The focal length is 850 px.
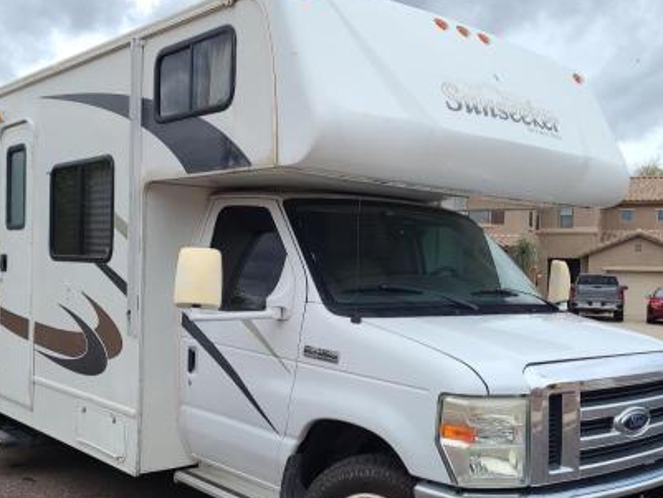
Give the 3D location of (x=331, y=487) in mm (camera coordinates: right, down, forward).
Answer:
(0, 1124, 3997)

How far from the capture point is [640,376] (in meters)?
3.92

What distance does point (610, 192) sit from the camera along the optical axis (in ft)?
18.7

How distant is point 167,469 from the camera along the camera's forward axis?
16.7 feet

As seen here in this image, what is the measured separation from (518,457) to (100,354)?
296 centimetres

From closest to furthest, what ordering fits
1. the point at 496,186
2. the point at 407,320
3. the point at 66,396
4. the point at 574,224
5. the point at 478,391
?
the point at 478,391, the point at 407,320, the point at 496,186, the point at 66,396, the point at 574,224

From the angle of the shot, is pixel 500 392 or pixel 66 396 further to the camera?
pixel 66 396

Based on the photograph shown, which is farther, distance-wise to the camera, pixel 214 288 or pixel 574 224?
pixel 574 224

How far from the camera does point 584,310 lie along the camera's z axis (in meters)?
29.8

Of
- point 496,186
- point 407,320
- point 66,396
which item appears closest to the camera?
point 407,320

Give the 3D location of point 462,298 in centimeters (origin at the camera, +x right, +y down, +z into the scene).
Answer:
(71, 27, 462)

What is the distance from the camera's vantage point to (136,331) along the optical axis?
5.05m

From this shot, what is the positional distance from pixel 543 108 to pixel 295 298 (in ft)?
6.80

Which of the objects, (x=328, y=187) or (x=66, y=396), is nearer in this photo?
(x=328, y=187)

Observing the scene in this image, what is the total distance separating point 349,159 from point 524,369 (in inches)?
49.7

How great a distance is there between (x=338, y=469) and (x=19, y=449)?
4179 mm

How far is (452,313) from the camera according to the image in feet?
14.4

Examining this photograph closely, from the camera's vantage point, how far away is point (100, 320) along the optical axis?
5400 millimetres

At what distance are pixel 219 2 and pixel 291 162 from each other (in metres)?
1.11

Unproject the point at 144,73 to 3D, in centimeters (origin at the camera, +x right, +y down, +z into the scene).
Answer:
(-110, -103, 508)

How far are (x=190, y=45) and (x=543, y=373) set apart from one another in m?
2.59

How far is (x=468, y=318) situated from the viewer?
434 centimetres

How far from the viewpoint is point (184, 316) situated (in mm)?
5079
